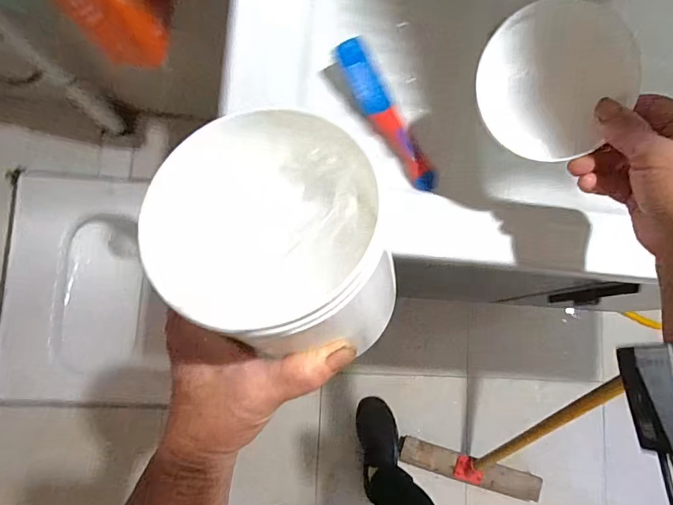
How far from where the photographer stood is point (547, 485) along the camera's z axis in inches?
39.17

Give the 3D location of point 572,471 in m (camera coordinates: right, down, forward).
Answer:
(0.561, 0.522, 0.967)

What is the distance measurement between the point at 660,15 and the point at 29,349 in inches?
57.55

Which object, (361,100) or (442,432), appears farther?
(442,432)

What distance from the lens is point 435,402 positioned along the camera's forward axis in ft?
3.55

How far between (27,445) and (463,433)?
3.626 ft

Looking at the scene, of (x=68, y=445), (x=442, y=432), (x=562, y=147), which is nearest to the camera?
(x=562, y=147)

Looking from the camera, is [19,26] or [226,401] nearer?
[226,401]

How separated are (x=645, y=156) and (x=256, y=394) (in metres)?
0.29

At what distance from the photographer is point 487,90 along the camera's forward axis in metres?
0.34

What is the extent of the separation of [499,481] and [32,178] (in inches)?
55.33

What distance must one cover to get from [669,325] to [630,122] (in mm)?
146

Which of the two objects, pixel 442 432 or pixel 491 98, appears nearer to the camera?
pixel 491 98

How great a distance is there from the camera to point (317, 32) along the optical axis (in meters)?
0.49

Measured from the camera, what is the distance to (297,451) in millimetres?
1082

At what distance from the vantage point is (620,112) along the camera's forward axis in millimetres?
310

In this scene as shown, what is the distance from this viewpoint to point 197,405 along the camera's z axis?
24.5 centimetres

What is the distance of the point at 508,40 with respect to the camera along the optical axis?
0.34 metres

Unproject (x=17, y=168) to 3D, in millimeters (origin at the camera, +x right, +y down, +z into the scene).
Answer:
(-826, -210, 1253)

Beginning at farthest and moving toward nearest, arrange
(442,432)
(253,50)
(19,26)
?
1. (442,432)
2. (19,26)
3. (253,50)

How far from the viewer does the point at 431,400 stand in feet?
3.56

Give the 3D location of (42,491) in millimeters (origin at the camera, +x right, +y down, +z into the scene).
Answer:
(-755, 628, 1174)

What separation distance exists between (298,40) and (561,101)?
260 mm
